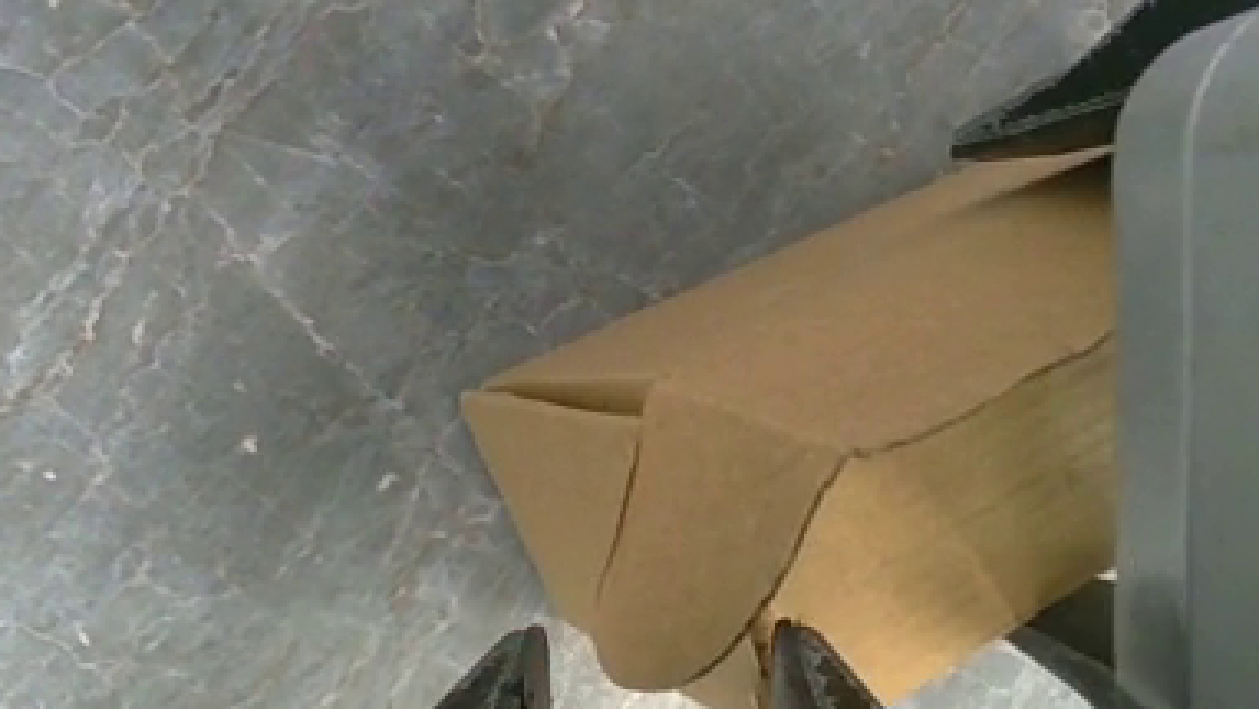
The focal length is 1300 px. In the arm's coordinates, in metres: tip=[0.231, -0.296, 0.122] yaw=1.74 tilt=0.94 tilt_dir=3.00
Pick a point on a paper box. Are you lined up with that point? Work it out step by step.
Paper box: pixel (848, 436)
Spot straight below the gripper: (655, 667)
Offset right in the picture ≈ 0.016 m
Offset up in the picture ≈ 0.026 m
Picture right, in the arm's axes = (cos(yaw), sin(yaw)) = (cos(1.74), sin(1.74)) = (-0.168, 0.986)
Picture up, in the arm's axes = (-sin(yaw), cos(yaw)) = (-0.986, -0.168)
Move = offset right * picture right + offset up * picture up = 0.016 * (-0.168, 0.986) + 0.026 * (-0.986, -0.168) = (-0.028, 0.011) m
New position = tip + move = (0.231, -0.296) + (-0.028, 0.011) = (0.203, -0.285) m
Length of the move = sqrt((-0.028)^2 + 0.011^2) = 0.030 m
Lined up (within 0.02 m)? 0.030 >= 0.02, so no
